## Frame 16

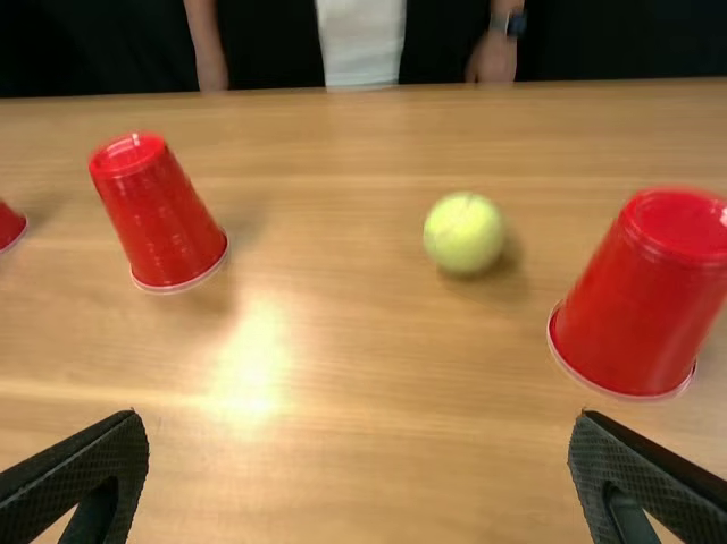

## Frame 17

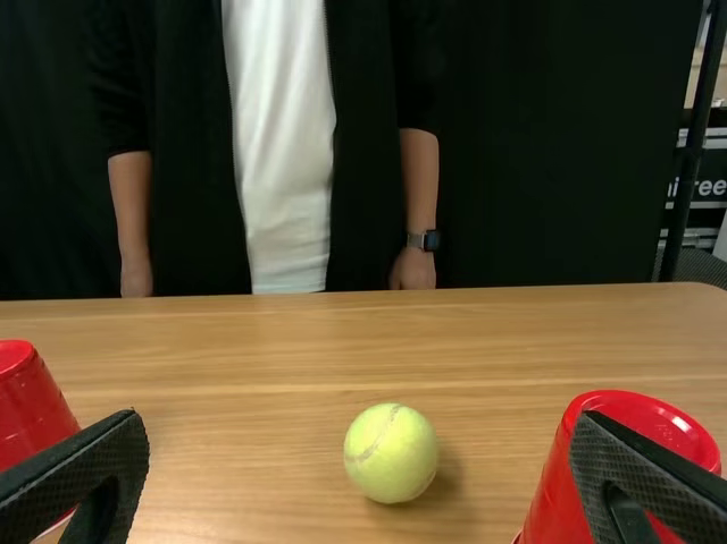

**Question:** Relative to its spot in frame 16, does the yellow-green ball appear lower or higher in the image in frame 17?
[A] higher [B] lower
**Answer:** [B]

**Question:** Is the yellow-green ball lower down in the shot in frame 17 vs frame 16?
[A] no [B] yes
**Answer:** [B]

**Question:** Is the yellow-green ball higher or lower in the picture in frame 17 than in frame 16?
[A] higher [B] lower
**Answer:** [B]

